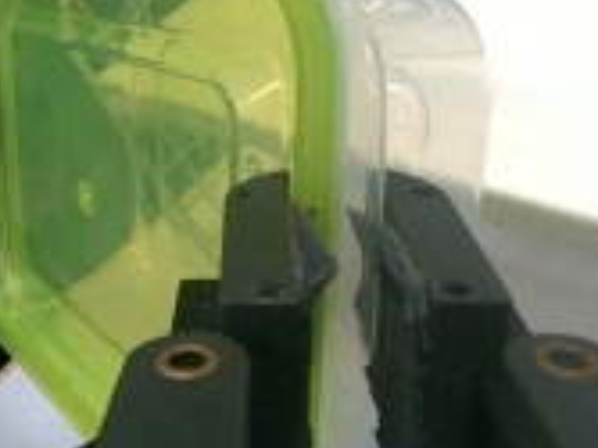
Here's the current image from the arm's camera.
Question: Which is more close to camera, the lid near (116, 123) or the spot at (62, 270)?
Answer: lid near (116, 123)

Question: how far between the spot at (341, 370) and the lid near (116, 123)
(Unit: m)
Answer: 0.11

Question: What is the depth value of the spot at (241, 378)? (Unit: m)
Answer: 0.07

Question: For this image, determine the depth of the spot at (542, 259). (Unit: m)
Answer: 0.40

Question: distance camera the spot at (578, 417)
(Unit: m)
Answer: 0.06

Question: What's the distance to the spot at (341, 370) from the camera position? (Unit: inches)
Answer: 4

